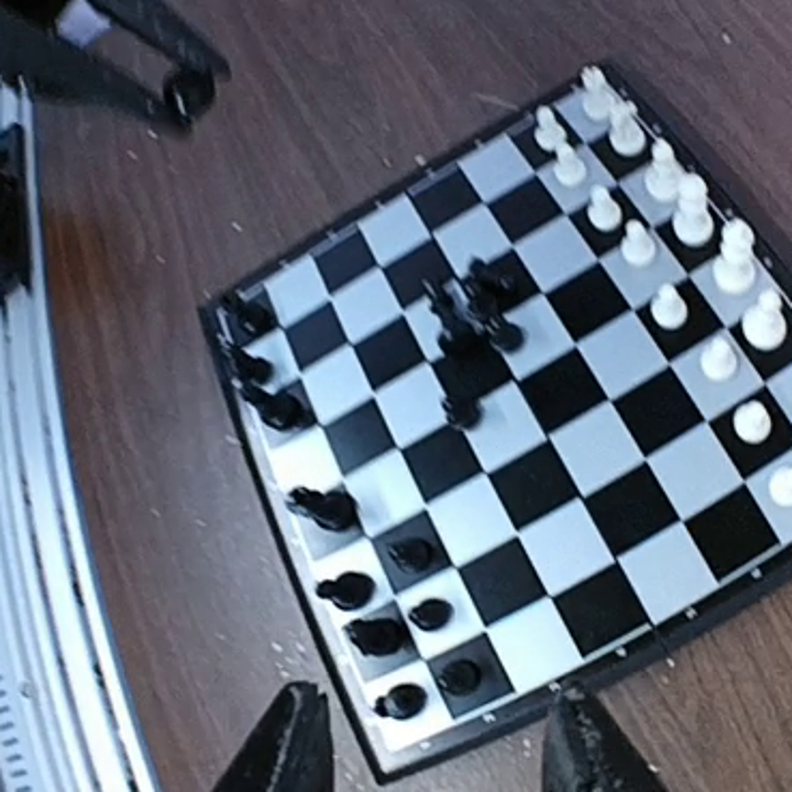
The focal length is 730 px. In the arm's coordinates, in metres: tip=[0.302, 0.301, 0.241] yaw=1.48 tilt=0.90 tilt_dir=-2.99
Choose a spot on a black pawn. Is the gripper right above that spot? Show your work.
Black pawn: at (348, 591)
Going straight down, the gripper lands at: (591, 664)
Gap right in the picture ≈ -0.104 m
Gap up in the picture ≈ 0.038 m
Picture right, in the arm's axes = (cos(yaw), sin(yaw)) = (cos(1.48), sin(1.48)) = (0.091, 0.996)
Picture up, in the arm's axes = (-sin(yaw), cos(yaw)) = (-0.996, 0.091)
Move = gap right × picture right + gap up × picture up = -0.104 × (0.091, 0.996) + 0.038 × (-0.996, 0.091) = (-0.047, -0.100) m
Target = tip + move = (0.302, 0.301) + (-0.047, -0.100) = (0.255, 0.201) m
Distance to move = √((-0.047)² + (-0.100)²) = 0.110 m
Lined up (within 0.02 m)? 0.110 ≥ 0.02, so no
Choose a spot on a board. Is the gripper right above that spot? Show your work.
Board: at (599, 522)
Going straight down, the gripper lands at: (591, 664)
Gap right in the picture ≈ 0.009 m
Gap up in the picture ≈ 0.061 m
Picture right, in the arm's axes = (cos(yaw), sin(yaw)) = (cos(1.48), sin(1.48)) = (0.091, 0.996)
Picture up, in the arm's axes = (-sin(yaw), cos(yaw)) = (-0.996, 0.091)
Move = gap right × picture right + gap up × picture up = 0.009 × (0.091, 0.996) + 0.061 × (-0.996, 0.091) = (-0.060, 0.015) m
Target = tip + move = (0.302, 0.301) + (-0.060, 0.015) = (0.242, 0.316) m
Distance to move = √((-0.060)² + 0.015²) = 0.062 m
Lined up (within 0.02 m)? 0.062 ≥ 0.02, so no
